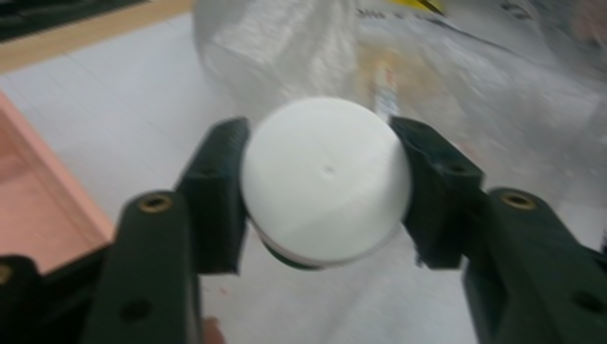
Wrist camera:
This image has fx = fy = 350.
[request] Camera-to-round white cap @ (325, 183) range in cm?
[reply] 9.4 cm
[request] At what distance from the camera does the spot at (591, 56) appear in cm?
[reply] 25.5 cm
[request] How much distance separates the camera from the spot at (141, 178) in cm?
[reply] 25.8 cm
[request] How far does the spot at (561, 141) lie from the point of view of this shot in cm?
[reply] 32.2 cm
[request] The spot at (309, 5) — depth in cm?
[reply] 19.6 cm
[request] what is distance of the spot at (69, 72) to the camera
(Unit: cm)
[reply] 33.3 cm
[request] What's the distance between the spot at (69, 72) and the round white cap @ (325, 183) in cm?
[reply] 35.1 cm
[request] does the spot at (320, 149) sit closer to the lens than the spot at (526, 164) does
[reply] yes
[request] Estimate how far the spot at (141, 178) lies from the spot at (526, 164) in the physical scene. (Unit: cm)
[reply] 32.6 cm
